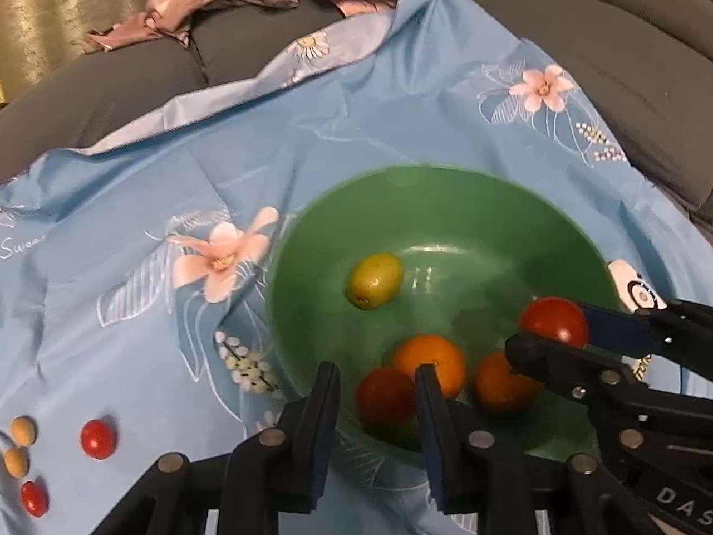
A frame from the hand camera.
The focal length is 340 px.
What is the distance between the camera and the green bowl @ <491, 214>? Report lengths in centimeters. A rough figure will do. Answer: 25
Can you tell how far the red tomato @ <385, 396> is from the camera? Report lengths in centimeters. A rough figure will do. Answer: 17
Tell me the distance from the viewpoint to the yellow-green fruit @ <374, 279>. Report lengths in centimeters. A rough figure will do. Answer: 24
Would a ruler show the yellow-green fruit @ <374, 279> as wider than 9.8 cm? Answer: No.
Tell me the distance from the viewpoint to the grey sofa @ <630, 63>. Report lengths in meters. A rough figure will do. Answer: 0.41
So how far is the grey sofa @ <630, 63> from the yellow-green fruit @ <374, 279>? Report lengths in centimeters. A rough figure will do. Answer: 67
